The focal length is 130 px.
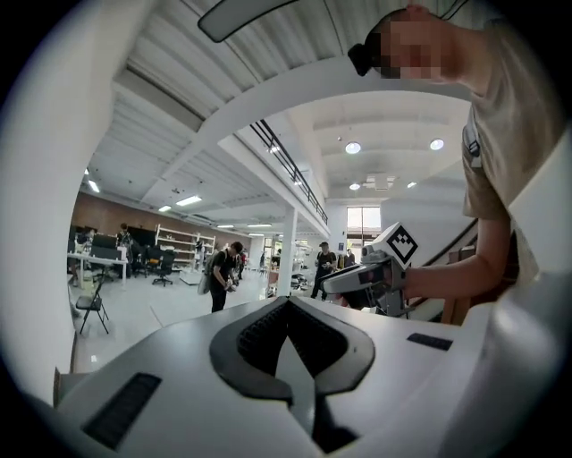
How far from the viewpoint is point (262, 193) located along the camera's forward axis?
3.29 m

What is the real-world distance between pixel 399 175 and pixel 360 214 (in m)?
3.04

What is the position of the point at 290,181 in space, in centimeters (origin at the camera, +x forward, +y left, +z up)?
(283.7, -8.5, 107.9)

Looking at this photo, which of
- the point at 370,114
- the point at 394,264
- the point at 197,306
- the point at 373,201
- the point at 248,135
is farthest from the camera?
the point at 373,201

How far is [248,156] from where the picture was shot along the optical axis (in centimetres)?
181.0

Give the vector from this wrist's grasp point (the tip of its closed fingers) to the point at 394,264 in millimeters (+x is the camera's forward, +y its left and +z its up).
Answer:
(87, -182, -5)

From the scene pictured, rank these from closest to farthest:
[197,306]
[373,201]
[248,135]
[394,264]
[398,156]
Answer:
1. [394,264]
2. [248,135]
3. [197,306]
4. [398,156]
5. [373,201]

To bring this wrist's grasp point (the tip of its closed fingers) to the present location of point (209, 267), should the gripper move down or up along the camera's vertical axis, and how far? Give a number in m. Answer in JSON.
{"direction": "down", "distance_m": 0.551}

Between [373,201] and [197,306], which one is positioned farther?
[373,201]

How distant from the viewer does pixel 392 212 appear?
1.59 metres

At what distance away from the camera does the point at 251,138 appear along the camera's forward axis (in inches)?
66.18

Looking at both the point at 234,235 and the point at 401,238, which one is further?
the point at 234,235

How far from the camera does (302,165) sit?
5645 mm

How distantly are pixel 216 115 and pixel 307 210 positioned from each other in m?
3.51

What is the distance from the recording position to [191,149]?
146.8cm

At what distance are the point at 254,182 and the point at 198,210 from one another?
11.448ft

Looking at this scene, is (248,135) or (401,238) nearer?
(401,238)

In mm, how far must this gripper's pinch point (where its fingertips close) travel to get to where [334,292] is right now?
138

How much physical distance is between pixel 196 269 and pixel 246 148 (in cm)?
503.7

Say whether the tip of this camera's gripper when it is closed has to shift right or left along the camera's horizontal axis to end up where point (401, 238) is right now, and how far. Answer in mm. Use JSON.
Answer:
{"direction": "right", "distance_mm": 200}

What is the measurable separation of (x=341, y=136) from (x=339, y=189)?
367.2 centimetres

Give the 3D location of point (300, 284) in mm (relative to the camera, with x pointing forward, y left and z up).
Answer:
(4181, -471, -1718)

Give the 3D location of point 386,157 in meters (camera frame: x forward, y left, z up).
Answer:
(4.816, -4.494, 3.269)

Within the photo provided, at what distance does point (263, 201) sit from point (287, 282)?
6.865 feet

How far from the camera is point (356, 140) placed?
4.46m

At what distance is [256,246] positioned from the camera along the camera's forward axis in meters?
6.50

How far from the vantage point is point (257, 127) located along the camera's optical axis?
7.324 ft
